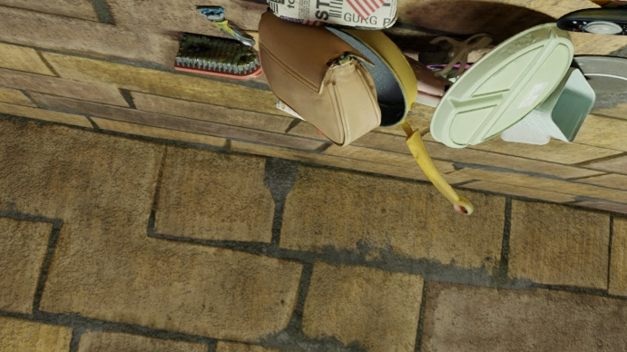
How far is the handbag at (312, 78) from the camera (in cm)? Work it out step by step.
Edges: (258, 23), (380, 123)
Actual span across the view ≈ 20.7 cm
Span in pixels = sqrt((380 - 258)^2 + (123 - 23)^2) = 158 px
Focal length ≈ 830 px
Depth = focal length * actual span / span in pixels = 830 * 20.7 / 158 = 108.7 cm
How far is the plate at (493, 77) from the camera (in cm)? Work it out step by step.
Edges: (437, 140), (568, 33)
Actual span across the view ≈ 22.6 cm
Span in pixels = sqrt((568 - 437)^2 + (140 - 33)^2) = 169 px
Depth = focal length * actual span / span in pixels = 830 * 22.6 / 169 = 111.0 cm
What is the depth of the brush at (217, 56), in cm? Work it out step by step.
Edges: (175, 57), (260, 68)
Actual span across the view ≈ 14.7 cm
Span in pixels = sqrt((260 - 175)^2 + (68 - 57)^2) = 86 px
Depth = focal length * actual span / span in pixels = 830 * 14.7 / 86 = 141.9 cm
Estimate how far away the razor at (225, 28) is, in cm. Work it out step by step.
Edges: (204, 5), (253, 47)
Actual span across the view ≈ 9.9 cm
Span in pixels = sqrt((253 - 204)^2 + (47 - 5)^2) = 65 px
Depth = focal length * actual span / span in pixels = 830 * 9.9 / 65 = 126.4 cm
